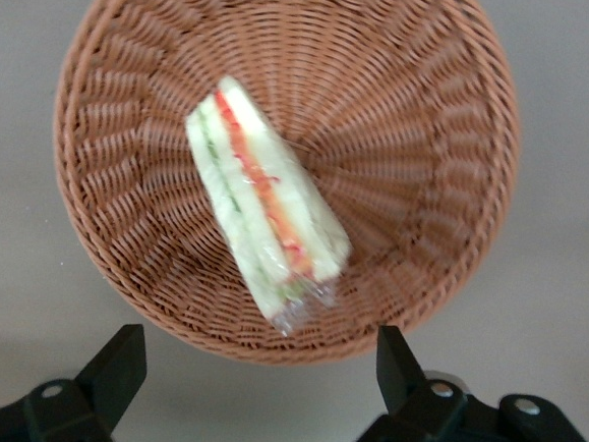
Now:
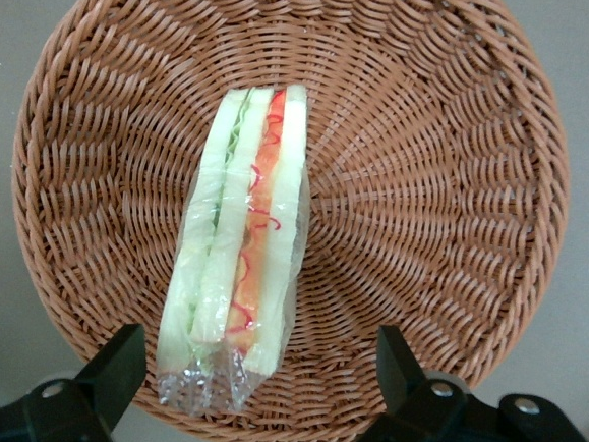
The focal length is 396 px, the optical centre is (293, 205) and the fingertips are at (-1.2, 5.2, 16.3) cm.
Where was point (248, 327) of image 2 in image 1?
[301, 254]
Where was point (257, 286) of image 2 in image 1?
[288, 225]
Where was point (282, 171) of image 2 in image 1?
[253, 142]
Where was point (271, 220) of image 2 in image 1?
[269, 179]
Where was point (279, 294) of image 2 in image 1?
[304, 221]
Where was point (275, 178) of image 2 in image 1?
[252, 151]
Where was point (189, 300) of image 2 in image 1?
[254, 266]
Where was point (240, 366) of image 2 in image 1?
[314, 282]
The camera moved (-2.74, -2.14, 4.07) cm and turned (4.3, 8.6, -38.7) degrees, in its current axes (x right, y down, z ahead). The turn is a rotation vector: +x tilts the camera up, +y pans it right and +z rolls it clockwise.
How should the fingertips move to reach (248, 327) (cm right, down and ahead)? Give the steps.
In image 1: (301, 254)
Lens distortion: small
With the camera's turn undone = (301, 254) rotated by (-4.3, -8.6, 38.7) degrees = (202, 258)
Disparity in y = 258 - 327 = -69 px
Pixels from centre = 258 - 205 = 53 px
Depth = (focal length * move down - pixels from centre * move ahead) / disparity = (396 * (-2.14) - 53 * 4.07) / (-69) = (-847.44 - 215.71) / (-69) = -1063.15 / (-69) = 15.4 cm
Right of the camera = (x - centre x) * depth / focal length = (248 - 293) * 15.4 / 396 = -1.8 cm
Down from the camera = (y - centre y) * depth / focal length = (327 - 205) * 15.4 / 396 = 4.7 cm
From the fingertips = (right, down, depth) - fingertips = (-1.8, 4.7, 15.4) - (-1.2, 5.2, 16.3) = (-0.6, -0.5, -0.9) cm
Would the fingertips close on that exact spot? yes
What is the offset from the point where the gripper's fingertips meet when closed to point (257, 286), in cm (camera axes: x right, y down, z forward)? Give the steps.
In image 1: (288, 225)
Lens distortion: small
With the camera's turn undone = (288, 225) rotated by (-4.3, -8.6, 38.7) degrees = (211, 226)
Disparity in y = 226 - 286 = -60 px
Pixels from centre = 226 - 205 = 21 px
Depth = (focal length * move down - pixels from centre * move ahead) / disparity = (396 * (-2.14) - 21 * 4.07) / (-60) = (-847.44 - 85.47) / (-60) = -932.91 / (-60) = 15.5 cm
Right of the camera = (x - centre x) * depth / focal length = (257 - 293) * 15.5 / 396 = -1.4 cm
Down from the camera = (y - centre y) * depth / focal length = (286 - 205) * 15.5 / 396 = 3.2 cm
From the fingertips = (right, down, depth) - fingertips = (-1.4, 3.2, 15.5) - (-1.2, 5.2, 16.3) = (-0.2, -2.0, -0.8) cm
Would the fingertips close on that exact spot? no
